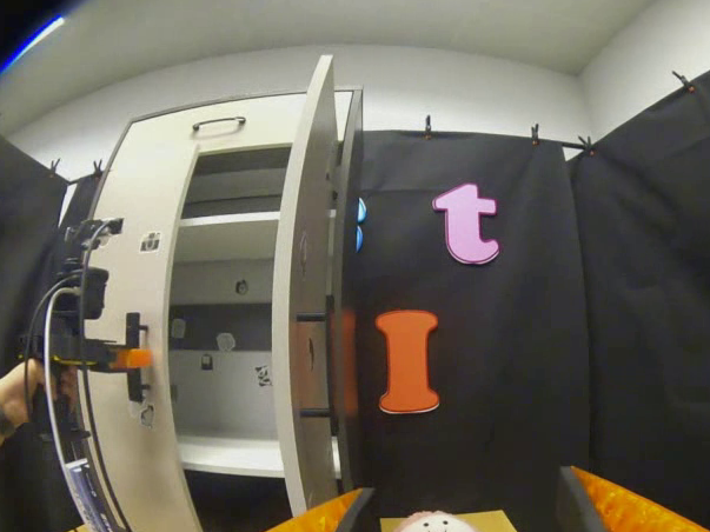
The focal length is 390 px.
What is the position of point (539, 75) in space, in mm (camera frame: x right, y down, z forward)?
(1108, -1553, 2062)

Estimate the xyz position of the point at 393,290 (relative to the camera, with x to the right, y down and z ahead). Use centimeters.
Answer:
(11.2, 7.9, 108.3)

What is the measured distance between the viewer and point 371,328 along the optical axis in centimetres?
105.7

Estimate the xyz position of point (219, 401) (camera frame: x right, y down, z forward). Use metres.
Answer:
(-0.361, 0.360, 0.853)

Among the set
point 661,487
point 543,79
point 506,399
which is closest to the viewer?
point 661,487

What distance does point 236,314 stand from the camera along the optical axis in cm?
91.1

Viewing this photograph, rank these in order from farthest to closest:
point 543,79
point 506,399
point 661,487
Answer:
point 543,79, point 506,399, point 661,487

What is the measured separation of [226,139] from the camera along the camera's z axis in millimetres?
695

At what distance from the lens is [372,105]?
201.0 cm

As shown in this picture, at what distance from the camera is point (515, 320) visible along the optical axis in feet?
3.325

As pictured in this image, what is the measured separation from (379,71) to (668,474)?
2605 millimetres

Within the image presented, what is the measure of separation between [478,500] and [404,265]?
846 millimetres

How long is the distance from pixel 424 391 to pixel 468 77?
2.138 metres

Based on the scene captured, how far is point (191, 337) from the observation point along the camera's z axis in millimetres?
906

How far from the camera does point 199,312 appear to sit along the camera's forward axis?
92.1 cm

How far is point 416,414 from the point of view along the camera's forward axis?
974mm

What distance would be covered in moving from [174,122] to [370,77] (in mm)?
1712

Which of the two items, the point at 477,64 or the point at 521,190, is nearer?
the point at 521,190

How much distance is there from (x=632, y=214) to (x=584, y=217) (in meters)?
0.181

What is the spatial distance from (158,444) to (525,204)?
120.9 centimetres

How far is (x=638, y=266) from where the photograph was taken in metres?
0.832

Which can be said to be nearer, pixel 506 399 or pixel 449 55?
pixel 506 399

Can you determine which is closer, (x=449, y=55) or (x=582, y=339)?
(x=582, y=339)
